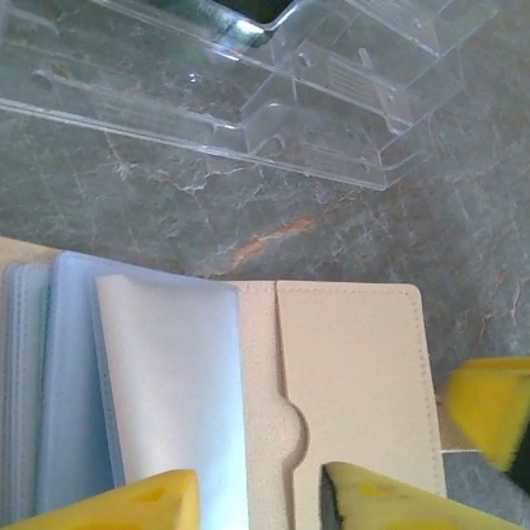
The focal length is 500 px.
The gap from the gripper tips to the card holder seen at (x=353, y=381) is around 87 mm.
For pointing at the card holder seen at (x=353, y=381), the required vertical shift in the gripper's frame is down.
